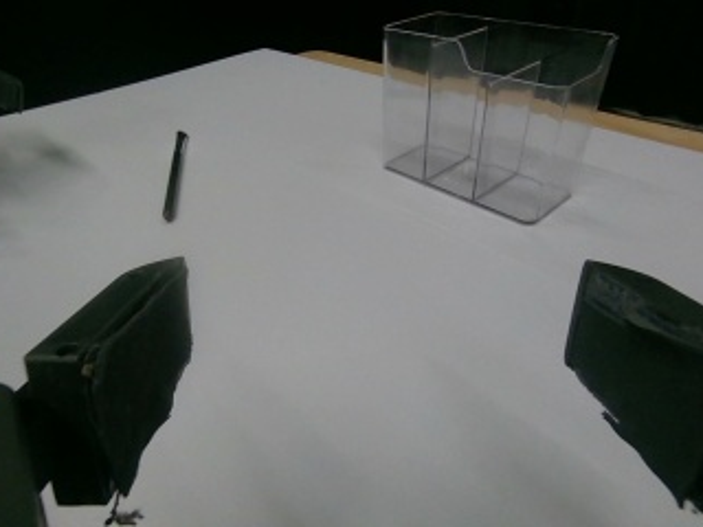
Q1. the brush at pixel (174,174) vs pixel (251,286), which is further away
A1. The brush at pixel (174,174)

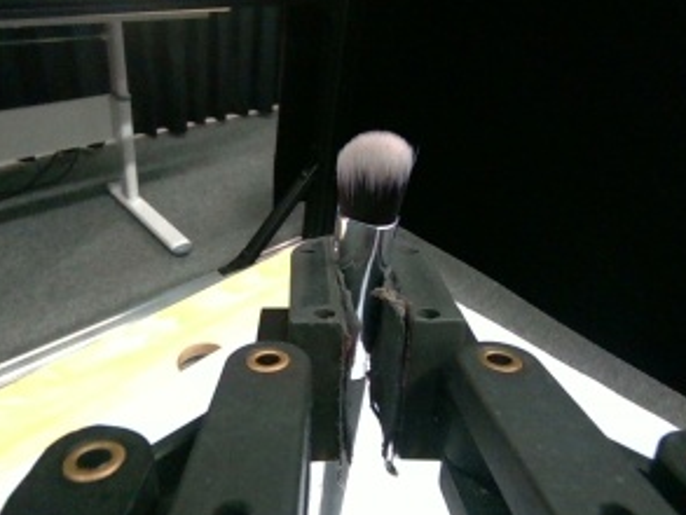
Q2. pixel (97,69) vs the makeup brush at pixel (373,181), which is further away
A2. Pixel (97,69)

